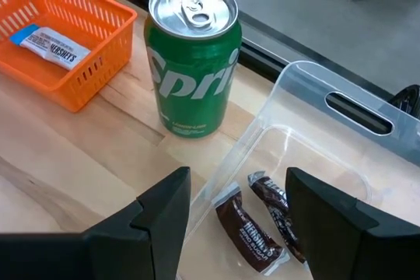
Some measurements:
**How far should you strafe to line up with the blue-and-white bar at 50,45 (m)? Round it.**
0.19 to the left

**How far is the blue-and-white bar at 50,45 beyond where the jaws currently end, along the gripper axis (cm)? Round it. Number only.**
19

